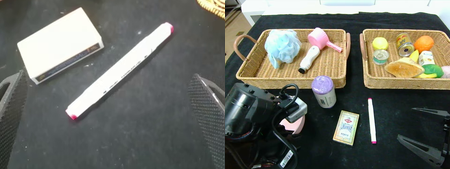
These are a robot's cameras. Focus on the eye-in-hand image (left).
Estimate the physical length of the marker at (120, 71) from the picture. 15.0 cm
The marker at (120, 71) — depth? 23.9 cm
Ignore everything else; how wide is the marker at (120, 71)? 1.8 cm
